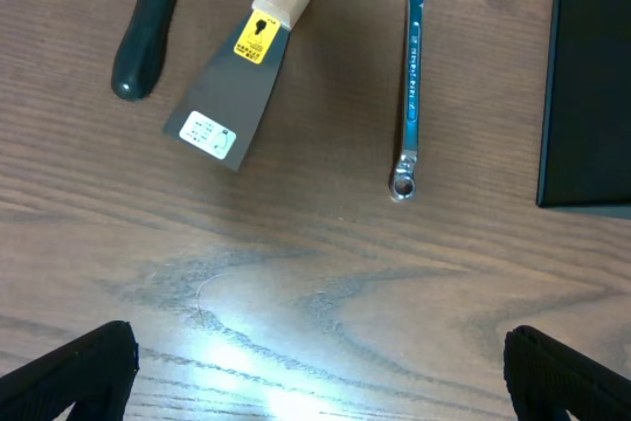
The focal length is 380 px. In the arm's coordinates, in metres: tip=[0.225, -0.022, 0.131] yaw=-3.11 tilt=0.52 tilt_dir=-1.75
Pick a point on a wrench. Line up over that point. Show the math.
Wrench: at (403, 177)
Where the gripper would land: (292, 277)
Gap right in the image ≈ 0.068 m
Gap up in the image ≈ 0.063 m
Image right, in the arm's axes = (cos(yaw), sin(yaw)) = (cos(-3.11), sin(-3.11)) = (-1.000, -0.032)
Image up, in the arm's axes = (-sin(yaw), cos(yaw)) = (0.032, -1.000)
Move = gap right * image right + gap up * image up = 0.068 * (-1.000, -0.032) + 0.063 * (0.032, -1.000) = (-0.066, -0.065) m
New position = tip + move = (0.225, -0.022) + (-0.066, -0.065) = (0.159, -0.087) m
Distance to move = sqrt((-0.066)^2 + (-0.065)^2) = 0.093 m
Lined up before the move (within 0.02 m)? 0.093 >= 0.02, so no
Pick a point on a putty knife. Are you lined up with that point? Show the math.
Putty knife: at (216, 117)
Where the gripper would land: (292, 277)
Gap right in the image ≈ -0.047 m
Gap up in the image ≈ 0.097 m
Image right, in the arm's axes = (cos(yaw), sin(yaw)) = (cos(-3.11), sin(-3.11)) = (-1.000, -0.032)
Image up, in the arm's axes = (-sin(yaw), cos(yaw)) = (0.032, -1.000)
Move = gap right * image right + gap up * image up = -0.047 * (-1.000, -0.032) + 0.097 * (0.032, -1.000) = (0.050, -0.095) m
New position = tip + move = (0.225, -0.022) + (0.050, -0.095) = (0.275, -0.117) m
Distance to move = sqrt(0.050^2 + (-0.095)^2) = 0.107 m
Lined up (within 0.02 m)? 0.107 >= 0.02, so no
